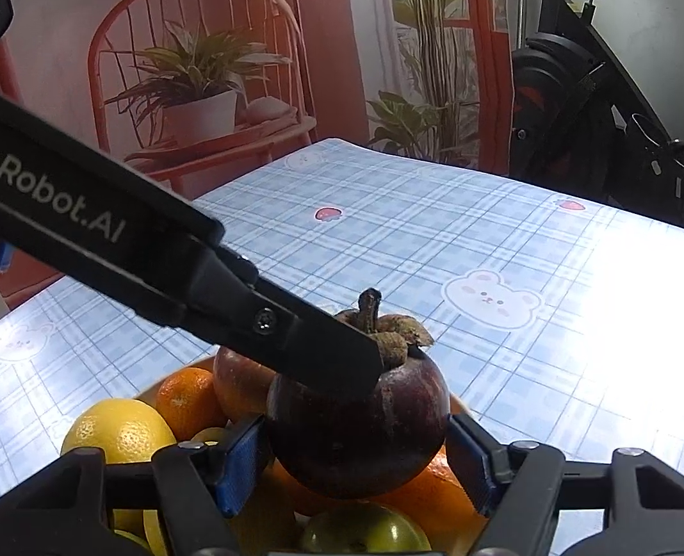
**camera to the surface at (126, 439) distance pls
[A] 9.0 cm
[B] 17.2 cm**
B

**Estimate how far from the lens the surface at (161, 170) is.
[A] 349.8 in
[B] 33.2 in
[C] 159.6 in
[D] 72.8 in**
B

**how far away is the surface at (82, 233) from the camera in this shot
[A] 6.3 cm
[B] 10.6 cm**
A

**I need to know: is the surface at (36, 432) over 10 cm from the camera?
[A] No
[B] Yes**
B

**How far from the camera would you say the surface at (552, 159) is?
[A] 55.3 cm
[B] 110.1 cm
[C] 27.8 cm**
B

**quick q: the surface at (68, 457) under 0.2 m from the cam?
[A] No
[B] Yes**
B

